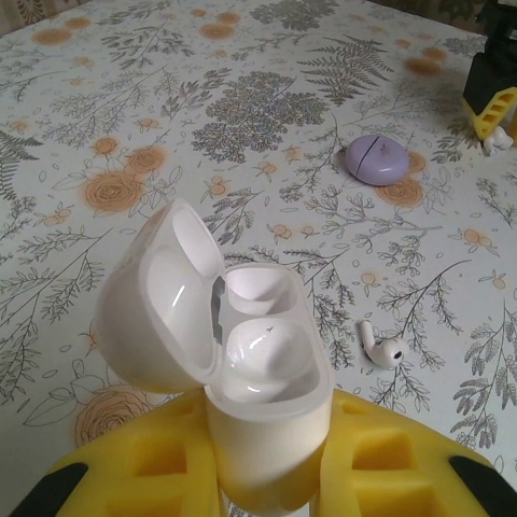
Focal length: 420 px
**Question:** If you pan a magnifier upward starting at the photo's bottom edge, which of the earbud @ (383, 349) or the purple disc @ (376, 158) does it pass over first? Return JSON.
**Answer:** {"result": "the earbud"}

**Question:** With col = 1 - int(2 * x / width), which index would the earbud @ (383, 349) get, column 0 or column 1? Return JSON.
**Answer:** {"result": "column 0"}

